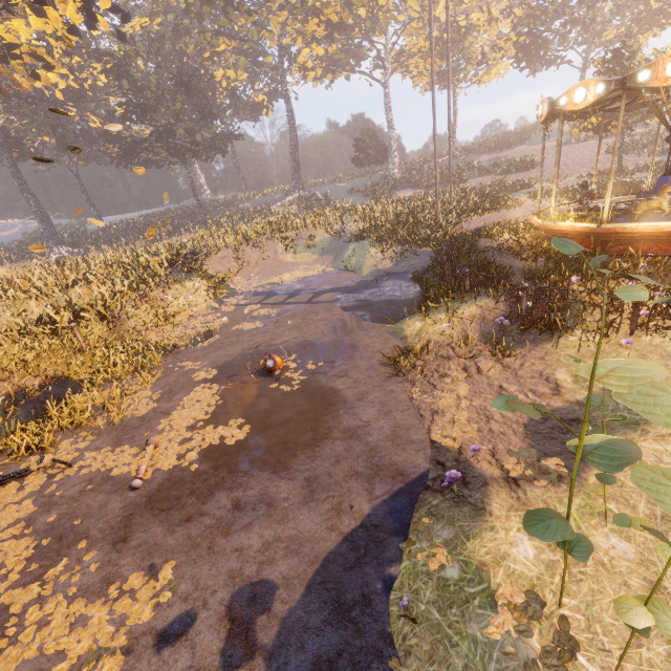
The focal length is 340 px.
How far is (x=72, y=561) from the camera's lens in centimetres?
450

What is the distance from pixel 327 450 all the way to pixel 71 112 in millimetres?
49594

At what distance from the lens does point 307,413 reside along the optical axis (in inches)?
265

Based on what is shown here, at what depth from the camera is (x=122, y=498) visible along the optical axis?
541cm

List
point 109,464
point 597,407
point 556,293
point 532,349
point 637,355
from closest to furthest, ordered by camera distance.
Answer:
point 597,407 → point 637,355 → point 109,464 → point 532,349 → point 556,293

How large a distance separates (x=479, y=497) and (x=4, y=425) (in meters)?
9.92

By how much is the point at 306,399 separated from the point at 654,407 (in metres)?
5.86

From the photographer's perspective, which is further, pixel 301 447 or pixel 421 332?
pixel 421 332

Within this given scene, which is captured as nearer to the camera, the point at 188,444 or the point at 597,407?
the point at 597,407

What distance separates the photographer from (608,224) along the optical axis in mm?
9578

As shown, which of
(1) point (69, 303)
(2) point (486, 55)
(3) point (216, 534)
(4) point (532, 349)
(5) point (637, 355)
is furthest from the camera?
(2) point (486, 55)

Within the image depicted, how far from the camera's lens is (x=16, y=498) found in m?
5.76

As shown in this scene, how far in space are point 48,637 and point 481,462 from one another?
5572 mm

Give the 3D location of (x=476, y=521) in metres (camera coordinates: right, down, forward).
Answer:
(1.69, 2.23, 4.02)

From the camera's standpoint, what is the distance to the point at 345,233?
20.3m

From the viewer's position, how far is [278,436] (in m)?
6.21

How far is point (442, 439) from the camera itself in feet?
17.7

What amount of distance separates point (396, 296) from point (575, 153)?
1252 inches

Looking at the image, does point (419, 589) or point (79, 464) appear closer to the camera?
point (419, 589)

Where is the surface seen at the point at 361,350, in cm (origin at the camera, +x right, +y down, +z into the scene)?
(68, 40, 891)

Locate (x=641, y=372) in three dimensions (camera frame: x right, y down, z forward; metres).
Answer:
(2.02, 0.25, 2.22)

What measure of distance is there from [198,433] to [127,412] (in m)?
2.43

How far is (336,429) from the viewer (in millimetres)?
6145
